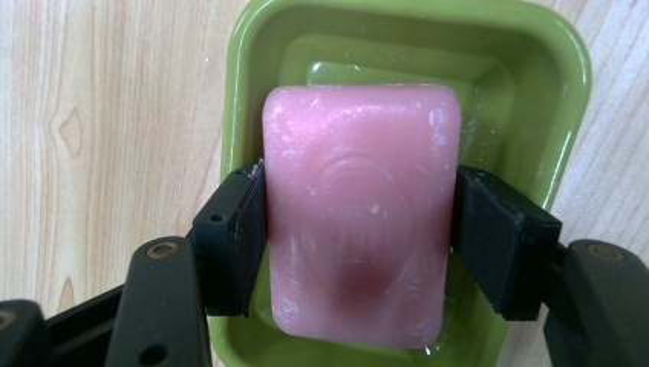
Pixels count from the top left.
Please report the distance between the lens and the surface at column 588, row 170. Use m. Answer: approx. 0.115 m
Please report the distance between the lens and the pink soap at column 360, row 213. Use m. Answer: approx. 0.077 m
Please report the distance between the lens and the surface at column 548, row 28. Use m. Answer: approx. 0.076 m
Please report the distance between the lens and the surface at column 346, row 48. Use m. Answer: approx. 0.106 m
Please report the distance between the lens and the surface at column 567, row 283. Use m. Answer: approx. 0.063 m
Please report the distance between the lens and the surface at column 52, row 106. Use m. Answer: approx. 0.142 m
